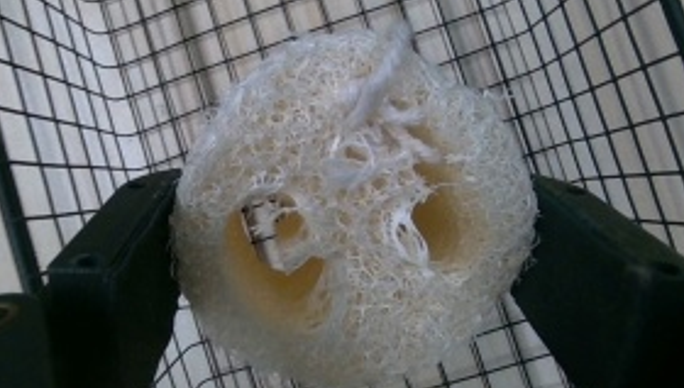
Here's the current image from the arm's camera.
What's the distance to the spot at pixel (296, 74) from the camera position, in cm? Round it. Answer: 7 cm
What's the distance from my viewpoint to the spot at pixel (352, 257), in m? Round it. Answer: 0.07 m
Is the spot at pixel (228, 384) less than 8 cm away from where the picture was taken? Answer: No
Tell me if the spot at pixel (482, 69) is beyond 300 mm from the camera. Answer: No
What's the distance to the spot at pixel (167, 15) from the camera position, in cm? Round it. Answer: 19 cm
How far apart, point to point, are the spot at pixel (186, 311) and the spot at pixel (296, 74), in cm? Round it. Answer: 14 cm
